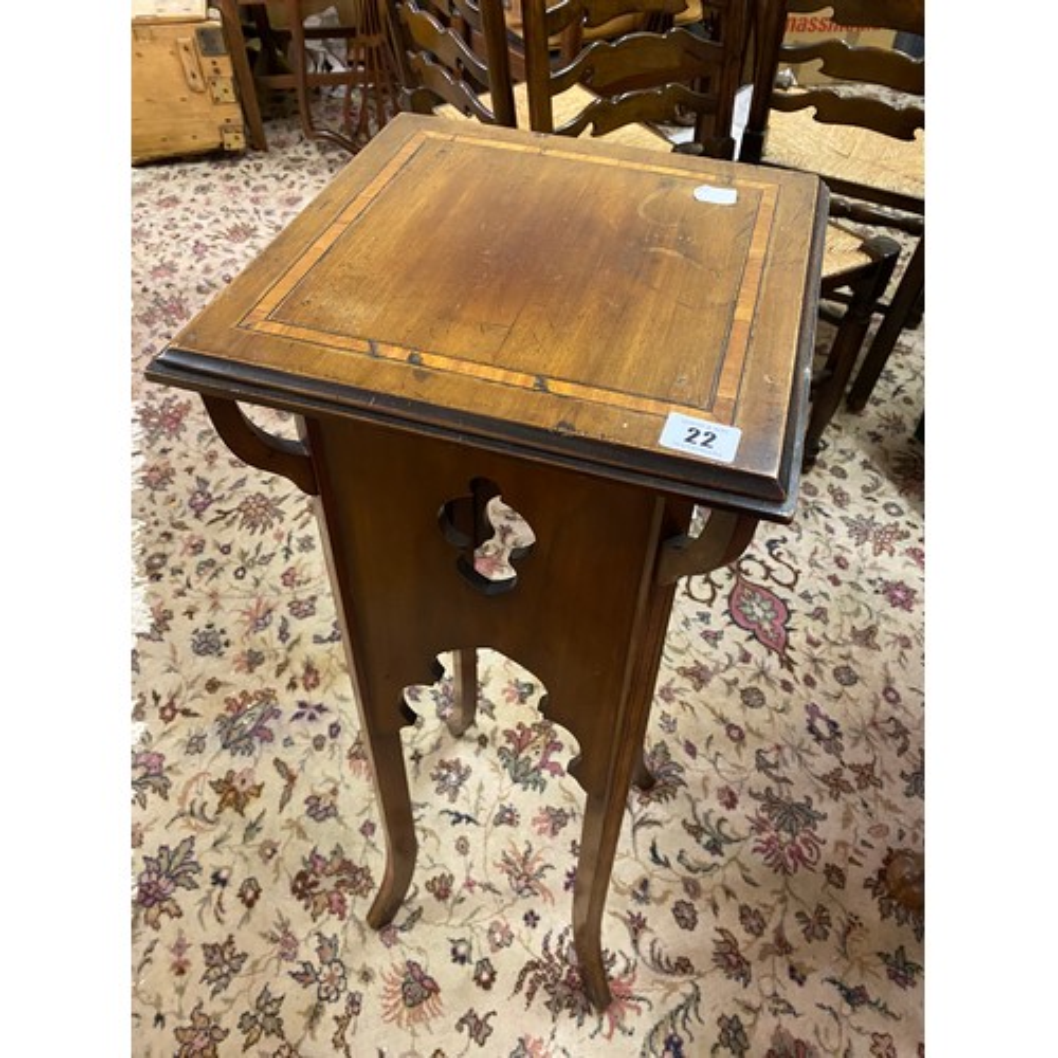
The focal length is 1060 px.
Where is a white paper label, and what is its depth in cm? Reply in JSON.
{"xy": [701, 436], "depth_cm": 50.0}
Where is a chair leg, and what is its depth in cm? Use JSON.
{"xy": [849, 339], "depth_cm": 126.8}
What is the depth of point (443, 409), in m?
0.51
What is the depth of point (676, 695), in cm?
113.5
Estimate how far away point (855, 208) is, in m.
1.32
